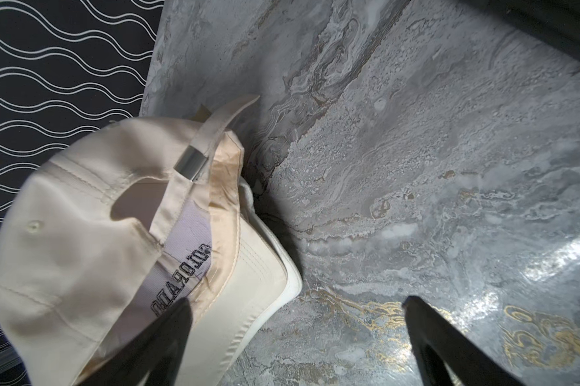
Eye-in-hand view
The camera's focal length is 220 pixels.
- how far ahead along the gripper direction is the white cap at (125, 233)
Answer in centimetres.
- Still 7 cm.
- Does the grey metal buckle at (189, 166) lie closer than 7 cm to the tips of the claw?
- No
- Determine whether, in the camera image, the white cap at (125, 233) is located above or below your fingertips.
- The white cap at (125, 233) appears above the fingertips in the camera image.
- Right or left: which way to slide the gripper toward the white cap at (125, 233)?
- That's left.
